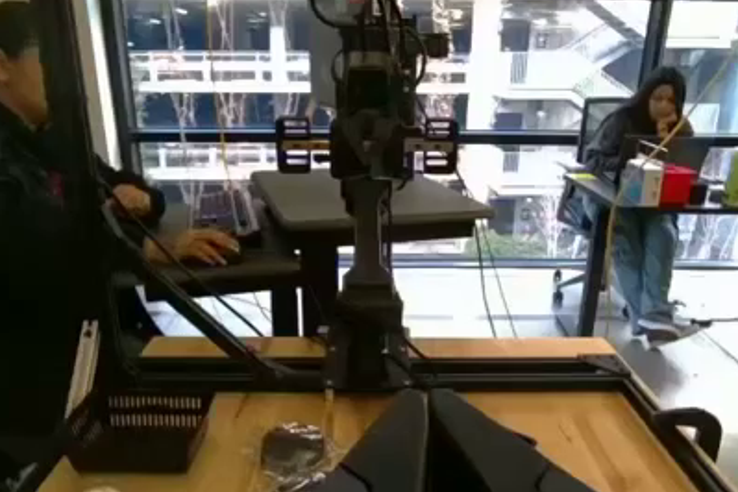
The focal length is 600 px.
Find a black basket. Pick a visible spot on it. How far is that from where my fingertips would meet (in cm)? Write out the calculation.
Where the fingertips would meet: at (434, 409), depth ≈ 10.9 cm
Black basket: at (135, 428), depth ≈ 73.6 cm
Ahead = object depth − fingertip depth = 73.6 − 10.9 = 62.7 cm
Right of the fingertips ≈ -30.6 cm
Down from the fingertips ≈ 13.0 cm
Distance = √(ahead² + right² + down²) = √(62.7² + (-30.6)² + 13.0²) = 71.0 cm
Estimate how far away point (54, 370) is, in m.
0.853
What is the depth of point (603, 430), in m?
0.762
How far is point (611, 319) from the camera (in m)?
3.093
